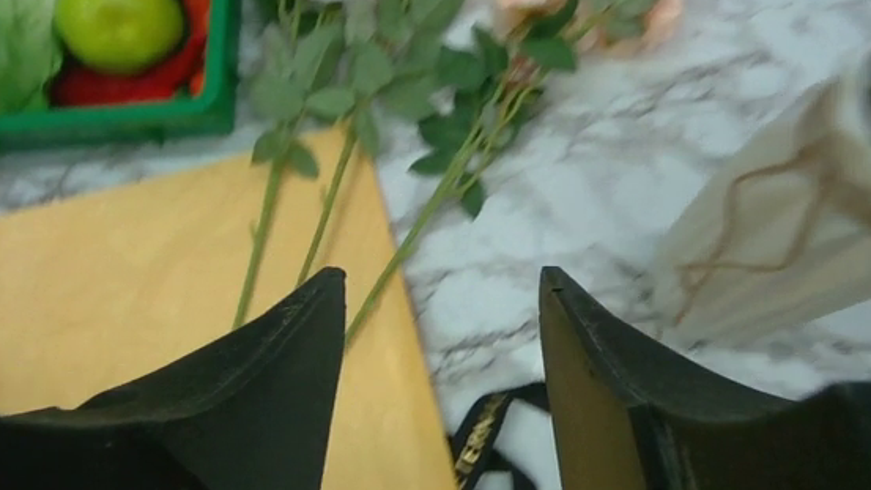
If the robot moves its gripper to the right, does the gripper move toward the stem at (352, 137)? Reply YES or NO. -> NO
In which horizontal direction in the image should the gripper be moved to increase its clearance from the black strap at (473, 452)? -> Left
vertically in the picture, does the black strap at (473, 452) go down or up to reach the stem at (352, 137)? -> Up
